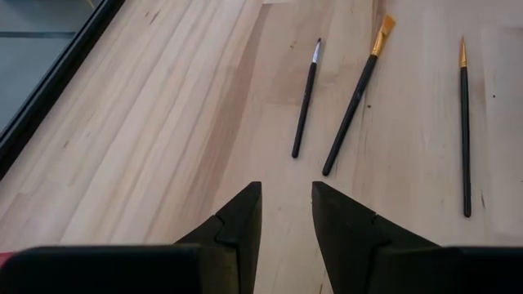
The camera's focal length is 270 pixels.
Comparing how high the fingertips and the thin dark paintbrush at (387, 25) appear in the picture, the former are lower.
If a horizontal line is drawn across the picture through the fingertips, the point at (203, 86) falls above it.
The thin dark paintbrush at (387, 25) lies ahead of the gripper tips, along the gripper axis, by 0.20 m.
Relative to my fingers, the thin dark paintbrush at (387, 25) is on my right.
